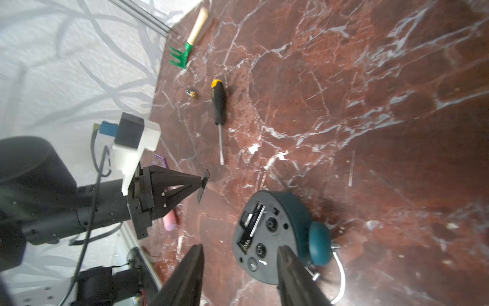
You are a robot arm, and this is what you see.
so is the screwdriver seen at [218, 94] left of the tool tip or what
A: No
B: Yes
B

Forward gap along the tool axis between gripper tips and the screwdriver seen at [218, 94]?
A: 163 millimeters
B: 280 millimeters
B

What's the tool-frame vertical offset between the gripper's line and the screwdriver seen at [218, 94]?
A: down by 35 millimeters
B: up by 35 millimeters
B

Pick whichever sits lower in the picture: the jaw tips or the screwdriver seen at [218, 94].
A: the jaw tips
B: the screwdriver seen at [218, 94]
A

